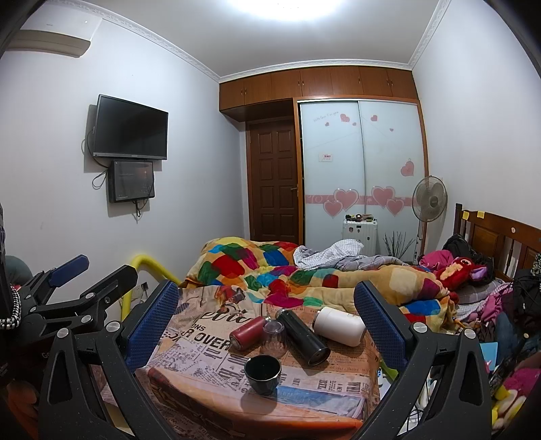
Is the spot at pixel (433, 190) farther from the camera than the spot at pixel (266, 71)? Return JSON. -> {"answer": false}
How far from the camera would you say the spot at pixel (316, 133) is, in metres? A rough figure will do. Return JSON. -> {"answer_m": 2.2}
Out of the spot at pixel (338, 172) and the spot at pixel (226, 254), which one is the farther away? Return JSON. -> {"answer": "spot at pixel (338, 172)"}
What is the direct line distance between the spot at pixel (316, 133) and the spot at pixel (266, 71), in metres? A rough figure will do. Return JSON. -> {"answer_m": 1.1}
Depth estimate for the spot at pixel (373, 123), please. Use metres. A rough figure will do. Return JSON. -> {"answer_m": 1.9}
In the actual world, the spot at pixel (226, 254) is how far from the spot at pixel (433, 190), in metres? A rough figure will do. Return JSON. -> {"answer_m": 1.8}
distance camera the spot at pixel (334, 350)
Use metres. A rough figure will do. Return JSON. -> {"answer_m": 0.5}
